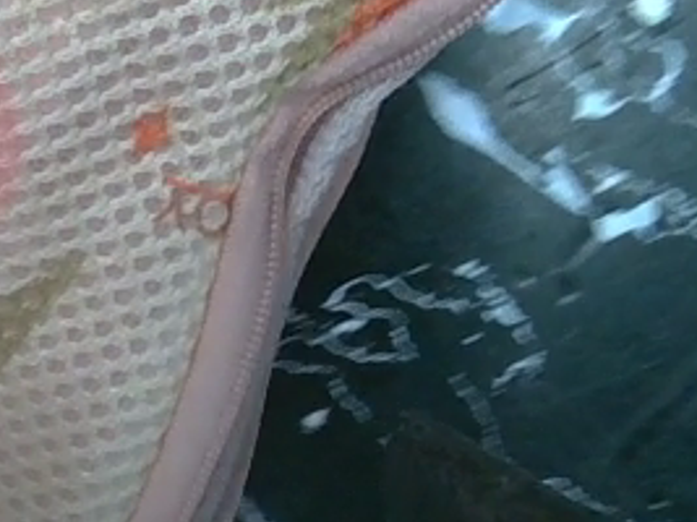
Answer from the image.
[request] Depth of the point at [382, 199] from the viewer? Tell me briefly.
[reply] 16.0 centimeters.
[request] How far into the scene is the point at [241, 345], counting from the camera? Tell me briefly.
[reply] Somewhere near 13.8 centimeters.
[request] How do the point at [604, 103] and the point at [325, 116] compare, which is closer to the camera? Tell me briefly.
[reply] Going with the point at [325, 116].
[request] Compute the depth of the point at [272, 264] in camera coordinates. Tell me briefly.
[reply] 13.8 centimeters or so.
[request] How far is it from the point at [604, 103] over to the point at [241, 345]? Tell me briefly.
[reply] Estimated: 5.9 centimeters.
[request] Say how far the point at [131, 507] is from the point at [382, 199]. Tell me briefly.
[reply] roughly 5.4 centimeters
[request] Can you measure the point at [37, 463] to the point at [272, 264]? Tell me briefly.
[reply] About 3.9 centimeters, straight-line.
